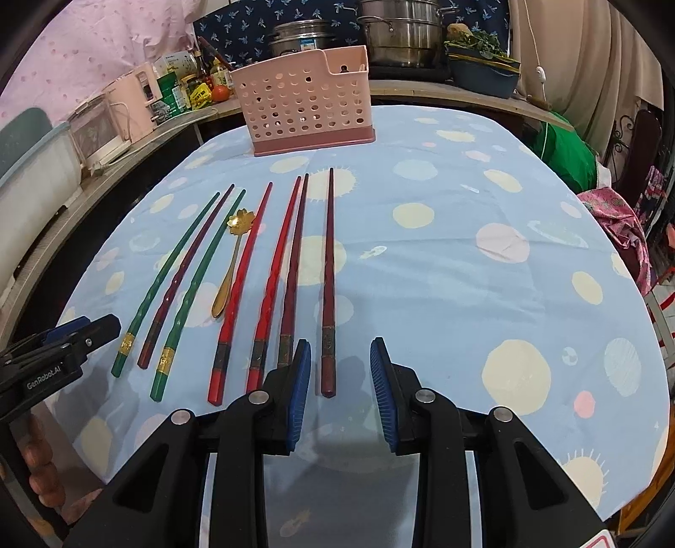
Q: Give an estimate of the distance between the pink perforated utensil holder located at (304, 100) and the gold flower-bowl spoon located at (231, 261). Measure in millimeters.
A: 240 mm.
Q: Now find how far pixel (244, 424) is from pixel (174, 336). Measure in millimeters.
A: 137 mm.
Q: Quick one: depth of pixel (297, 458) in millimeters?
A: 107 mm.
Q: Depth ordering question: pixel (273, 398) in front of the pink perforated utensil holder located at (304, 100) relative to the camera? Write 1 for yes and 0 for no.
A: 1
